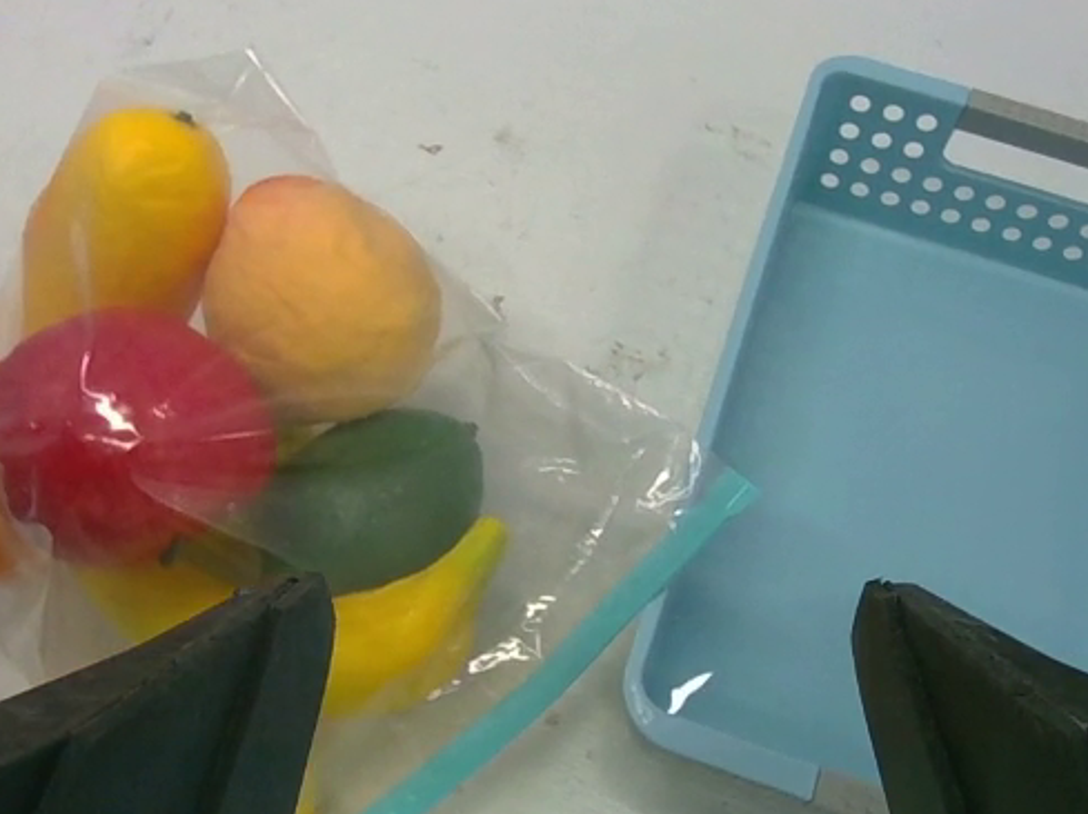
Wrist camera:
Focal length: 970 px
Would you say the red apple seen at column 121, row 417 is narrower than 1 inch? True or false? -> False
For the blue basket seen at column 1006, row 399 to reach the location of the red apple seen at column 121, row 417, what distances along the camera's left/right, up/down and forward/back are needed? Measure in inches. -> 12.4 inches to the left, 0.8 inches down, 7.0 inches back
